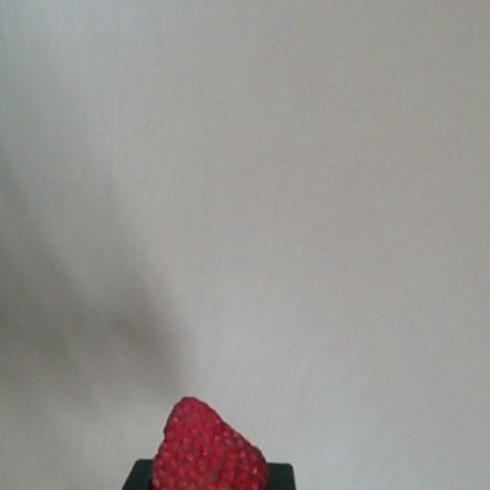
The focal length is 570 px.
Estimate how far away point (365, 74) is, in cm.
22.9
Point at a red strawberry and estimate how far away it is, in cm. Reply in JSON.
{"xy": [209, 473], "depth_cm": 13.5}
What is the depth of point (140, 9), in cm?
20.8
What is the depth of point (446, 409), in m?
0.251
